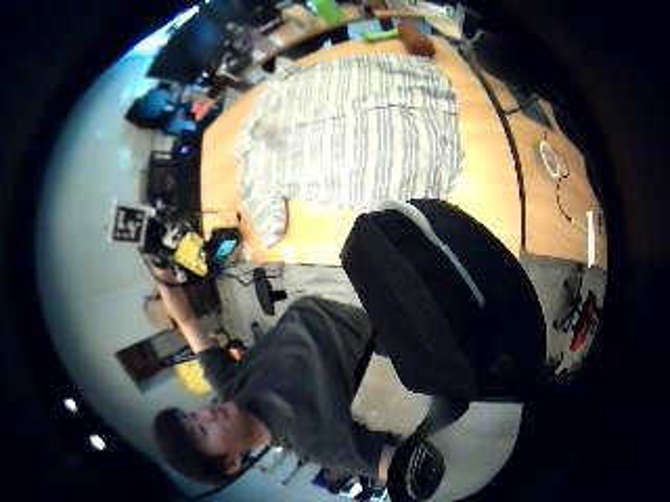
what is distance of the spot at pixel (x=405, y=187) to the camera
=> ~12.2 in
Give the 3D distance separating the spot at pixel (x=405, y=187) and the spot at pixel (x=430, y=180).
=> ~2.3 in
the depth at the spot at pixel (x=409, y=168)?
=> ~11.6 in
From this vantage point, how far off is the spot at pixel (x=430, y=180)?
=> ~11.1 in
